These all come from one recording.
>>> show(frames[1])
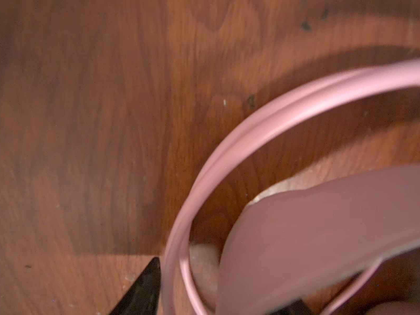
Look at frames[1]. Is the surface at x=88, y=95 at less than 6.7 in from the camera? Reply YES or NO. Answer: YES
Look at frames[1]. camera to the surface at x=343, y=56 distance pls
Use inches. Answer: Approximately 3.1 in.
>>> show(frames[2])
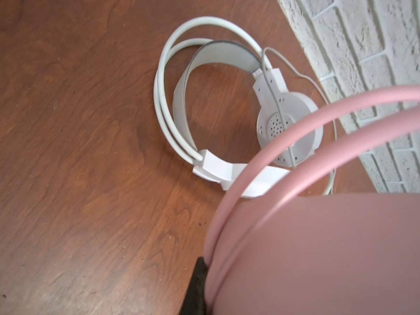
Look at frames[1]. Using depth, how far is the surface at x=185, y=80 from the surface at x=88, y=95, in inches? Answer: Approximately 1.7 in.
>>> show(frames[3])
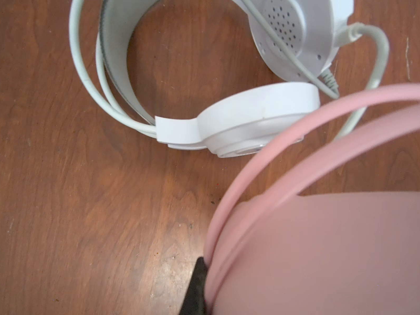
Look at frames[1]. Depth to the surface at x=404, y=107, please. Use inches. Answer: Close to 3.4 in.
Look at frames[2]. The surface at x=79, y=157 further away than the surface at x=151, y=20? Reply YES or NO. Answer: NO
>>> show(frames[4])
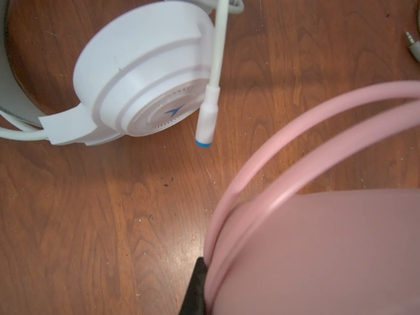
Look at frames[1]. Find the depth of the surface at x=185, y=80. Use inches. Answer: Close to 3.1 in.
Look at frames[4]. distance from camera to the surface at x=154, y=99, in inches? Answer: Estimated at 3.9 in.
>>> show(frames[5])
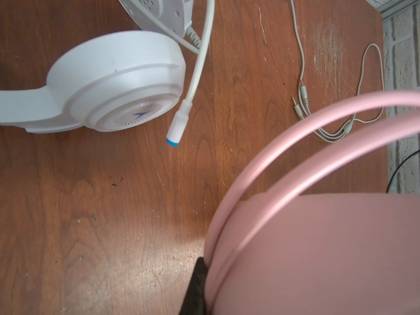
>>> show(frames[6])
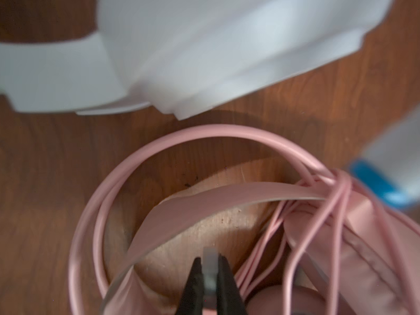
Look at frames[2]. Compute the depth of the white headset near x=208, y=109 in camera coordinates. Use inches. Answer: The camera is 10.0 in from the white headset near x=208, y=109.
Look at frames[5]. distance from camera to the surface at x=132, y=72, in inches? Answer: I'd estimate 4.2 in.
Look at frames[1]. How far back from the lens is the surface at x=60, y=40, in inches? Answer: It's roughly 2.8 in from the lens.
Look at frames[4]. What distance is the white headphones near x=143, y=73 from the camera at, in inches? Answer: It's roughly 3.5 in from the lens.
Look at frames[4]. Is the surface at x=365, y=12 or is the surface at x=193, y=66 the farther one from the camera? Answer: The surface at x=365, y=12 lies farther out.
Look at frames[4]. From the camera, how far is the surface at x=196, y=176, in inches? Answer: Depth: 7.3 in.
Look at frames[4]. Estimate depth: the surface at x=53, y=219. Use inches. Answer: Approximately 6.8 in.
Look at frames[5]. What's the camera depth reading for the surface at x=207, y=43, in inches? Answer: The surface at x=207, y=43 sits about 4.2 in away.
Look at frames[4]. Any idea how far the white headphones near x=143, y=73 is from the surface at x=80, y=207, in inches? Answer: ~6.1 in
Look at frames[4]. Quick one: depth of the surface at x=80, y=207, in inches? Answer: Approximately 6.9 in.
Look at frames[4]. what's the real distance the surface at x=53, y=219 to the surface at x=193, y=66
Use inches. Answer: Estimated: 7.6 in.
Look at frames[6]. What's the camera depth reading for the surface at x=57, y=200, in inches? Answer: Estimated at 4.4 in.
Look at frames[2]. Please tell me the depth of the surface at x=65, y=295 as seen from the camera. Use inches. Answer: The surface at x=65, y=295 sits about 6.3 in away.
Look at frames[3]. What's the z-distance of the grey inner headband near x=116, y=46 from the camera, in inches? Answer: Maybe 6.6 in.
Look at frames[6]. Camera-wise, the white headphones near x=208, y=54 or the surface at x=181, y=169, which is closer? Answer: The closer one is the white headphones near x=208, y=54.
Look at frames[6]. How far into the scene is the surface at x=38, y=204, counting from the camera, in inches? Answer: The surface at x=38, y=204 sits about 4.3 in away.
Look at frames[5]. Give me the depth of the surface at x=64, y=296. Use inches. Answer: Maybe 6.3 in.
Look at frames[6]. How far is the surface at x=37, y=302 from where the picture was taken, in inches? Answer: Roughly 4.7 in.
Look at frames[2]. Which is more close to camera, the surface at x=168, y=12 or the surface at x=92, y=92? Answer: the surface at x=92, y=92
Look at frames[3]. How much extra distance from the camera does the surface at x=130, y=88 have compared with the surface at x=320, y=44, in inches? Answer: The surface at x=130, y=88 is farther by 1.3 in.
